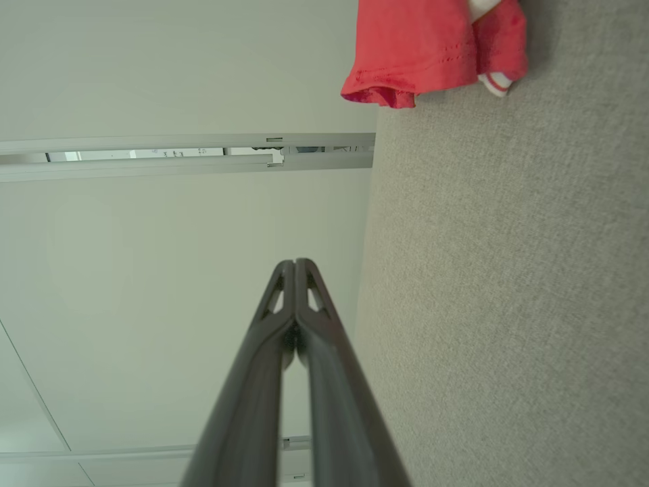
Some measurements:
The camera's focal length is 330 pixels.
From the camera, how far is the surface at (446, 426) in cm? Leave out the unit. 26.1
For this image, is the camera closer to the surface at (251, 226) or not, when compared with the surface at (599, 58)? No.
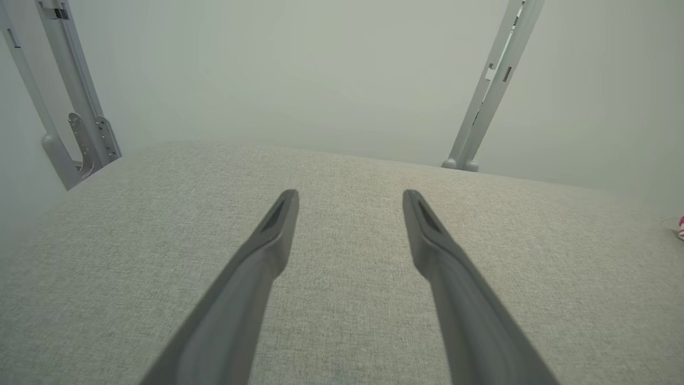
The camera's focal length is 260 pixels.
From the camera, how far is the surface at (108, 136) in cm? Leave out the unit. 71.0
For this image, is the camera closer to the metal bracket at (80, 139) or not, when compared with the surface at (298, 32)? No.
